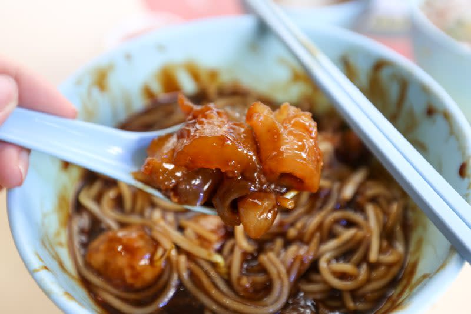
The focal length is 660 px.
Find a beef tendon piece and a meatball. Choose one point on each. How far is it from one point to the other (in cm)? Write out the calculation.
Beef tendon piece: pixel (287, 145), depth ~ 22.1 cm
Meatball: pixel (125, 257), depth ~ 25.5 cm
Gap in the image plane ~ 7.3 cm
Depth gap = 25.5 - 22.1 = 3.4 cm
Straight-line distance = sqrt(gap in the image plane**2 + depth gap**2) = sqrt(7.3**2 + 3.4**2) = 8.1 cm
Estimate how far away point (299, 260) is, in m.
0.264
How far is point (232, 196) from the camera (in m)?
0.227
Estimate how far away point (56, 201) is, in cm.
26.7
